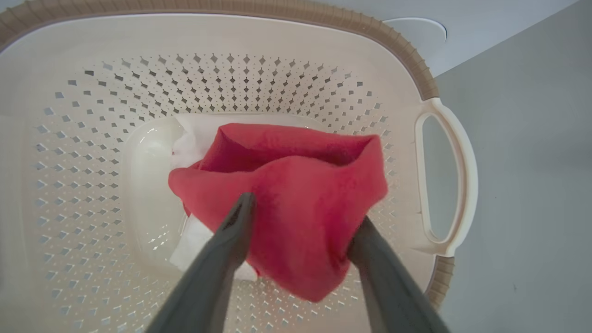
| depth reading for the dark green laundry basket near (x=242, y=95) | Not visible. |
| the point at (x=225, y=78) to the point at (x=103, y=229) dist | 19.2 cm. |
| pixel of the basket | (x=277, y=78) |
